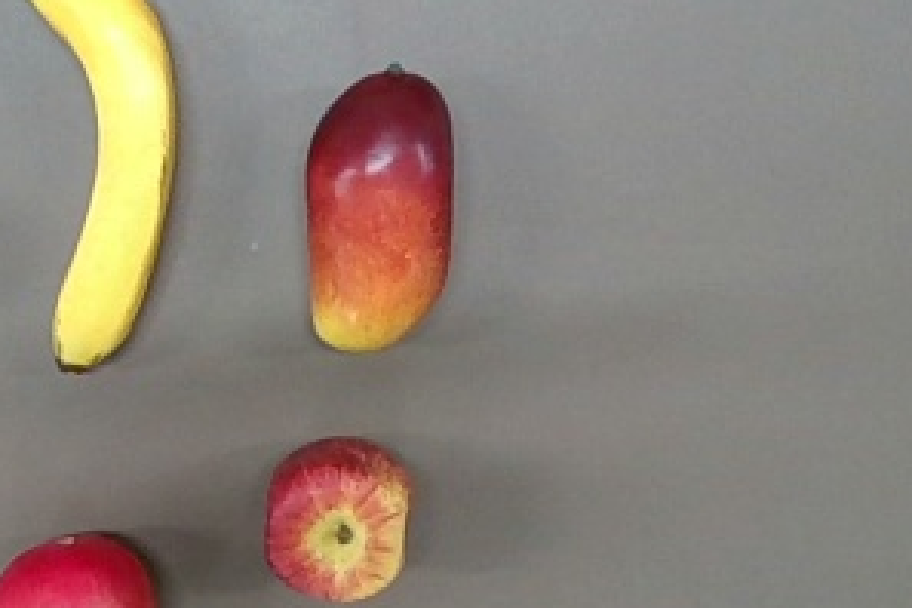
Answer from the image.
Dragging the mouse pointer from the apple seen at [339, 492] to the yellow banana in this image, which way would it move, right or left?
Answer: left
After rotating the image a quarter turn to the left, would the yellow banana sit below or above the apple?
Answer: below
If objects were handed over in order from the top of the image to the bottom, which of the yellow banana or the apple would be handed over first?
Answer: the yellow banana
